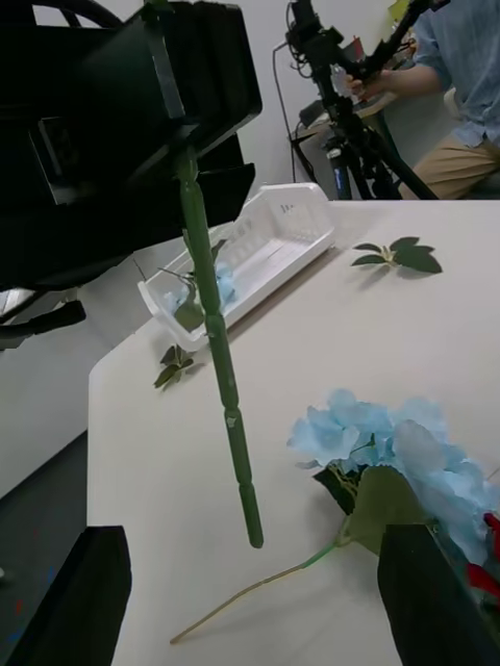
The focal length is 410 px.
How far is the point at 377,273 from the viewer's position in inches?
23.81

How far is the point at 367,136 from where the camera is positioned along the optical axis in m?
1.07

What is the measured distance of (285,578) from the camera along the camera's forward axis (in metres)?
0.33

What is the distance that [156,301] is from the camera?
2.635 feet

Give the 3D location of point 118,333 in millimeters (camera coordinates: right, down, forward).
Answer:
(-731, -5, 2369)

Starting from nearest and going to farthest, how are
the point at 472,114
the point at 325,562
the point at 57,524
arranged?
the point at 325,562
the point at 472,114
the point at 57,524

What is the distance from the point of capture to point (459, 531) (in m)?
0.23

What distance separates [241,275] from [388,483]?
0.69 meters

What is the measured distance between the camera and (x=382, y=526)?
0.26 m

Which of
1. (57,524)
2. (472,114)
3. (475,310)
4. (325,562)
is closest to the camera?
(325,562)

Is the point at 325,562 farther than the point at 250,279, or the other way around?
the point at 250,279

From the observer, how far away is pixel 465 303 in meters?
0.45

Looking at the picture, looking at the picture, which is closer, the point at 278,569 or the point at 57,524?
the point at 278,569

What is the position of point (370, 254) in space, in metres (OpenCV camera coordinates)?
(0.189, -0.121, 0.615)

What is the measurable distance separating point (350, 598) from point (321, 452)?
0.10m

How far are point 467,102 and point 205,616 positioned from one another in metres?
1.57

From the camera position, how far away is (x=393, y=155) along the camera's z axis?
45.38 inches

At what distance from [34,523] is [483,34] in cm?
275.4

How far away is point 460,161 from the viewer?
1.45 metres

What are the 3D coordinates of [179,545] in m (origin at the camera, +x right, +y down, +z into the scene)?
(-0.068, 0.220, 0.424)

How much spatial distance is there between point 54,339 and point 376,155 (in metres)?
1.89

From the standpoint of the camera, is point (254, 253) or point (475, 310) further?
point (254, 253)

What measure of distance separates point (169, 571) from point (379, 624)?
0.714 feet
